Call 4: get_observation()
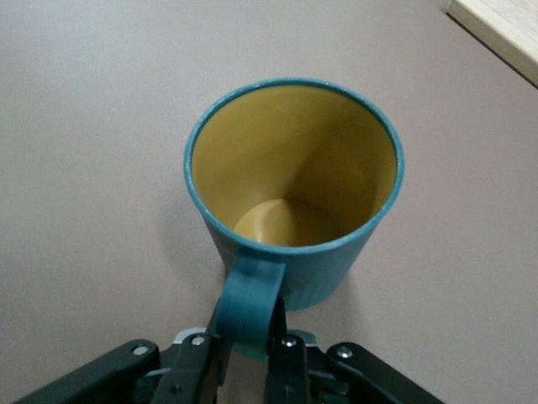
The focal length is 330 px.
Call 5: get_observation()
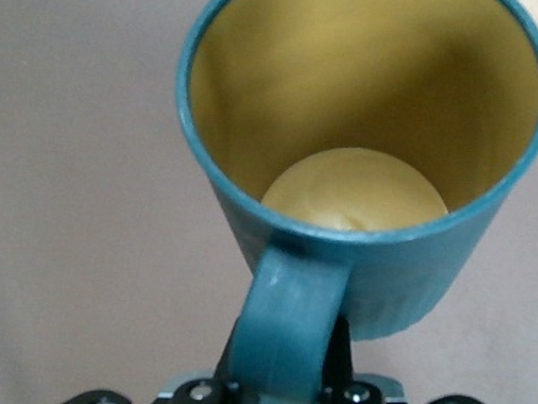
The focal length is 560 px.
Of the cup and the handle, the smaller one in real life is the handle.
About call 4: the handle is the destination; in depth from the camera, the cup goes closer
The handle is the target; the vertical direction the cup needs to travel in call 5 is down.
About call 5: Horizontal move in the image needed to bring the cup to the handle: left.
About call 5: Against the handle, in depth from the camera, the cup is farther.
